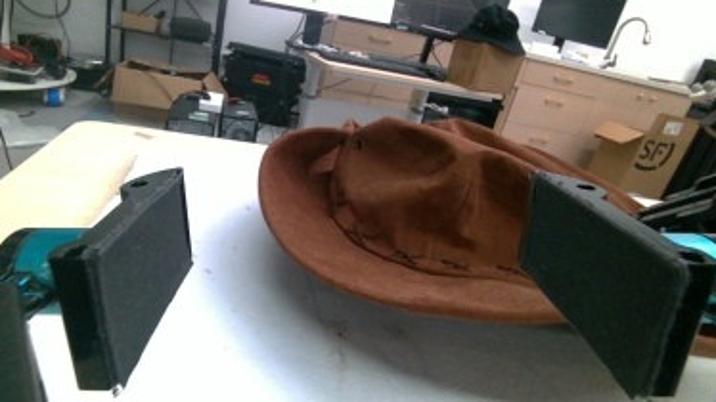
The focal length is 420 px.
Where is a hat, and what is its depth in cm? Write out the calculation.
Position in the image: (492, 27)
Edge pixels: (491, 43), (501, 8)
Size in pixels = √((501 − 491)² + (43 − 8)²) = 36 px
Real size ≈ 15.5 cm
Distance = focal length × real size ÷ size in pixels = 420 × 15.5 ÷ 36 = 180.8 cm
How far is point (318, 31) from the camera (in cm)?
195.0
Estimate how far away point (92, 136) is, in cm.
45.6
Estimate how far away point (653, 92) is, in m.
3.04
